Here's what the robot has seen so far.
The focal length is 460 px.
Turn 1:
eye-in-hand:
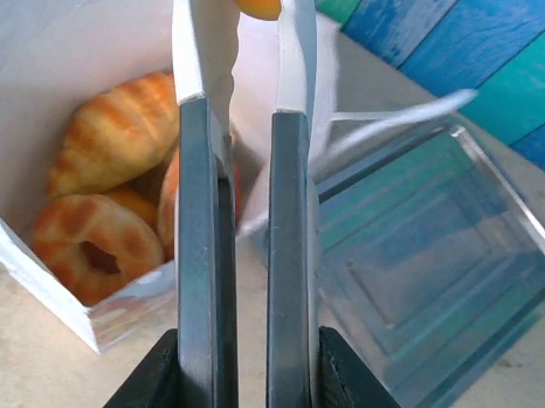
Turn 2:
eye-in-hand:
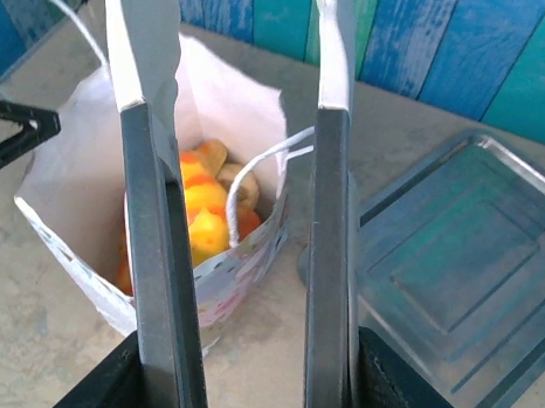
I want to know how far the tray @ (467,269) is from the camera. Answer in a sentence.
Judging by eye, the tray @ (467,269) is 56.0 centimetres from the camera.
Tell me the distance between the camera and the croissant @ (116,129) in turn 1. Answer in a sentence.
The range from the camera to the croissant @ (116,129) in turn 1 is 30.9 centimetres.
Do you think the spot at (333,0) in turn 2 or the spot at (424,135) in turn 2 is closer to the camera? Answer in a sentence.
Comparing the spot at (333,0) in turn 2 with the spot at (424,135) in turn 2, the nearer to the camera is the spot at (333,0) in turn 2.
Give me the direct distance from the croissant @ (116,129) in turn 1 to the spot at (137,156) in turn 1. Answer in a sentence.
The distance separating the croissant @ (116,129) in turn 1 and the spot at (137,156) in turn 1 is roughly 2.3 centimetres.
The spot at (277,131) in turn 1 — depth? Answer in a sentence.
The image puts the spot at (277,131) in turn 1 at a depth of 8.8 centimetres.
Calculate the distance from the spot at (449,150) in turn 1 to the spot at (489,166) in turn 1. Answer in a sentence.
Between the spot at (449,150) in turn 1 and the spot at (489,166) in turn 1, the distance is 5.8 centimetres.
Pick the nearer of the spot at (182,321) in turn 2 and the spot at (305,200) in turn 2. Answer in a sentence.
Of the two, the spot at (182,321) in turn 2 and the spot at (305,200) in turn 2, the one nearest the camera is the spot at (182,321) in turn 2.
